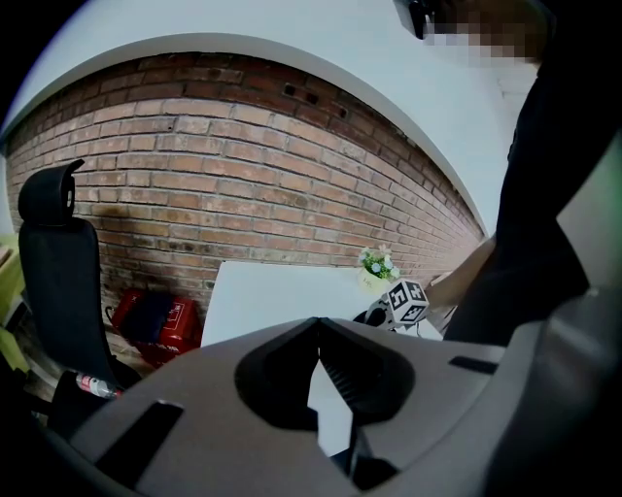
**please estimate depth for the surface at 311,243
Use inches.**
24.6

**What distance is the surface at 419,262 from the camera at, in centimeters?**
104.3

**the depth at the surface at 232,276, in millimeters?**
472

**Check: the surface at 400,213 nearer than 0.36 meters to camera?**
no

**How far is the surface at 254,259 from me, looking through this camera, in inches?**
22.5

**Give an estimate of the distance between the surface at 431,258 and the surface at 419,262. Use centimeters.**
18.9

